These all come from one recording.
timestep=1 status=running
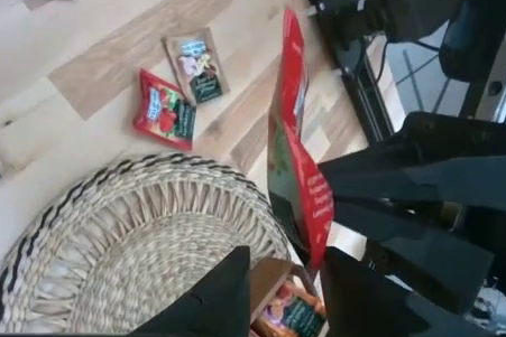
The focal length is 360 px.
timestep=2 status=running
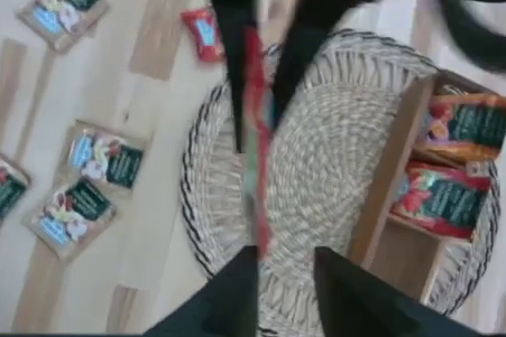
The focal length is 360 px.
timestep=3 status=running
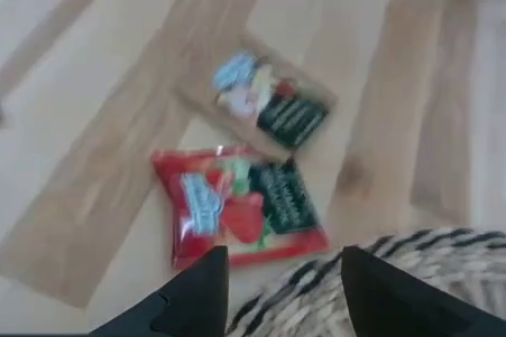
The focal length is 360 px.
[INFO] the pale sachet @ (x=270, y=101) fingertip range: 5 inches
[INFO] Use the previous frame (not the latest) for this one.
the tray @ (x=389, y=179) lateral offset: right by 5 inches
